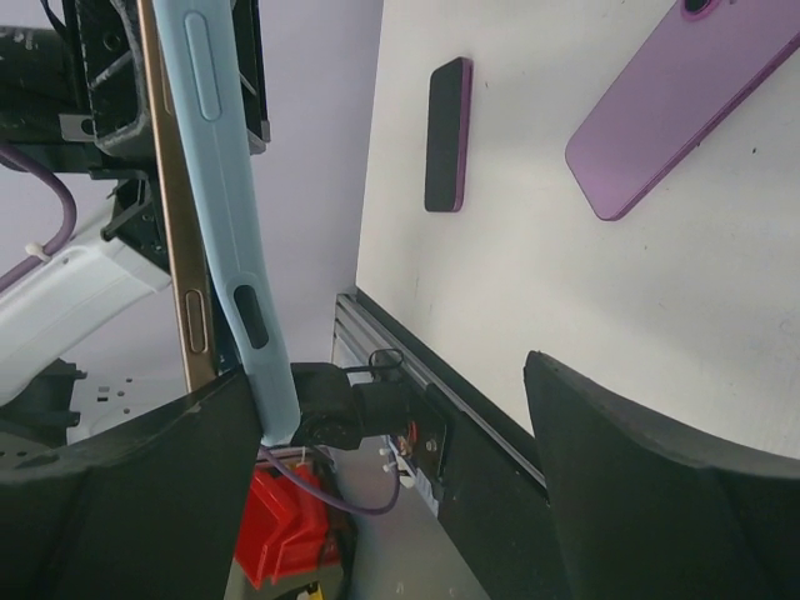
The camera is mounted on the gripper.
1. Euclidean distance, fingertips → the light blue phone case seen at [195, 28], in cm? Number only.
9.8
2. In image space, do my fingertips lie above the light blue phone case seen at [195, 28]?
no
